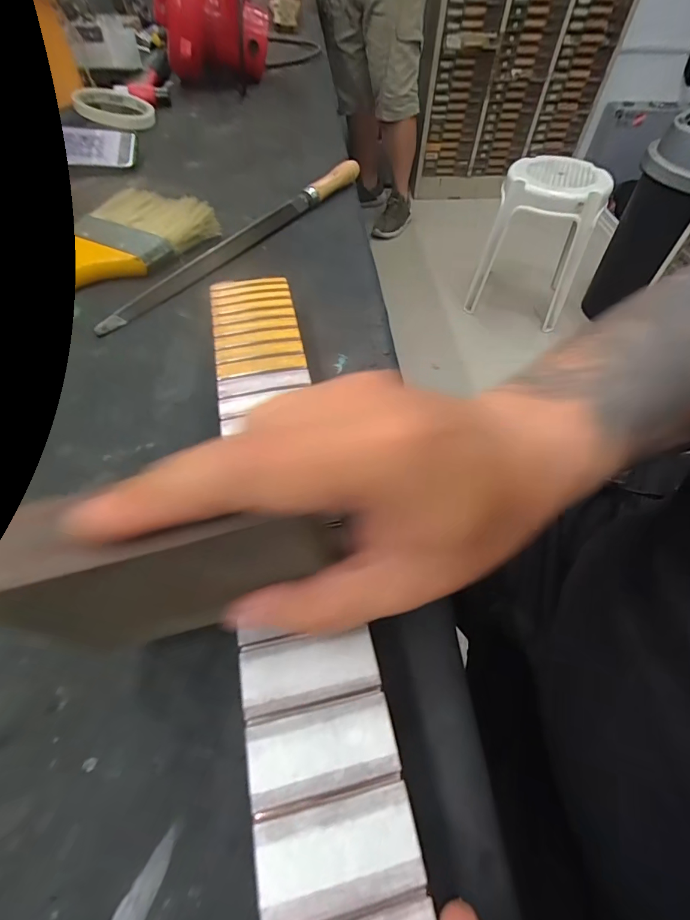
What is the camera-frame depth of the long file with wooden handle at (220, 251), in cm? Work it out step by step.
Edges: (95, 335), (358, 166)
Physical size across the view ≈ 29.5 cm
Apparent size = √((358 − 95)² + (335 − 166)²) = 313 px
Focal length ≈ 400 px
Depth = focal length × physical size ÷ apparent size = 400 × 29.5 ÷ 313 = 37.7 cm
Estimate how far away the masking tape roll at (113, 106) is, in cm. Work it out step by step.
Edges: (72, 100), (156, 117)
Physical size across the view ≈ 12.6 cm
Apparent size = √((156 − 72)² + (117 − 100)²) = 86 px
Depth = focal length × physical size ÷ apparent size = 400 × 12.6 ÷ 86 = 58.6 cm
